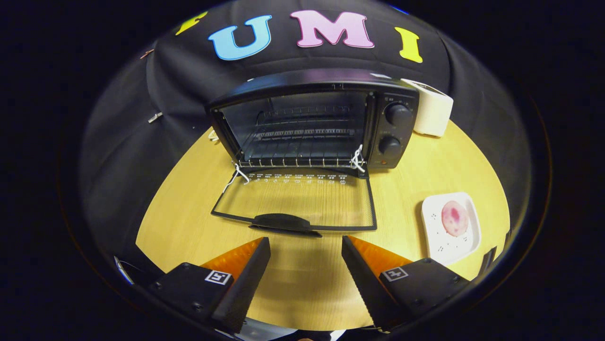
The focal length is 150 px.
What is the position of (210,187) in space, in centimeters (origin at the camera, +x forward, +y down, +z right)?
(33.1, 3.0, -23.9)

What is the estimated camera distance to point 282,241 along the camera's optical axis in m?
0.23

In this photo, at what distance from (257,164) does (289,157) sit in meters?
0.06

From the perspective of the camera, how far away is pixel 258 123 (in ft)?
1.23

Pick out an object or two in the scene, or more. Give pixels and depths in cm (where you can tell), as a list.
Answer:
- handle (283,221): 21.2 cm
- black toaster oven (312,123)
- pink round pastry (454,218)
- white appliance (433,112)
- white square plate (437,239)
- round wooden table (189,222): 26.8 cm

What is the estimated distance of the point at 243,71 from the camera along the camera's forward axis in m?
0.54

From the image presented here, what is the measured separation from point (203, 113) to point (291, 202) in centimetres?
87.6

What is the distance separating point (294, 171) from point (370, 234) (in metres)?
0.21

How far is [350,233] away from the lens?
0.22 m

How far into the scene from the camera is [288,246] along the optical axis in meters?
0.22

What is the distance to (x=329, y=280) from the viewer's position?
0.17 m

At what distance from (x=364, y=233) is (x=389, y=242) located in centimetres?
4.5

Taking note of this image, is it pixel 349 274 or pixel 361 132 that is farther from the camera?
pixel 361 132

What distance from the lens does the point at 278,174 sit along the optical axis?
1.096 ft

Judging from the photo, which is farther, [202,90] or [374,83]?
[202,90]

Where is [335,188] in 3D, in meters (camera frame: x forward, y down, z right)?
(0.285, 0.026, 0.054)

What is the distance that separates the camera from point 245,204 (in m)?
0.29
